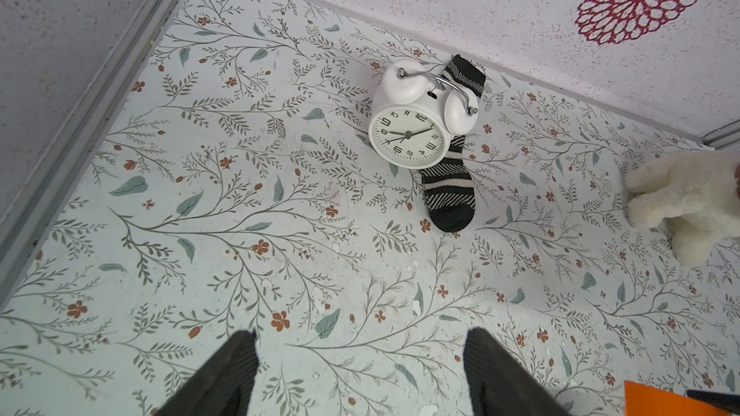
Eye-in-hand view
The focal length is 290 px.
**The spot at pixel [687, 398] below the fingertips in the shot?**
yes

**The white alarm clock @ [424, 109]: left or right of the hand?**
right

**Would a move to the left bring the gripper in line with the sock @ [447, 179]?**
no

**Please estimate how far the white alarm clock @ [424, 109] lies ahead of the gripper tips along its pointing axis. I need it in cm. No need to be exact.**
about 25 centimetres

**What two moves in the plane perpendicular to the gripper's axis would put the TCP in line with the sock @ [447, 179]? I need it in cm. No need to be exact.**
right: 11 centimetres; down: 10 centimetres

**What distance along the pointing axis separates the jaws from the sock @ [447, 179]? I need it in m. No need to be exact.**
about 0.31 metres

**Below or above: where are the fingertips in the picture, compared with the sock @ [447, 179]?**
below

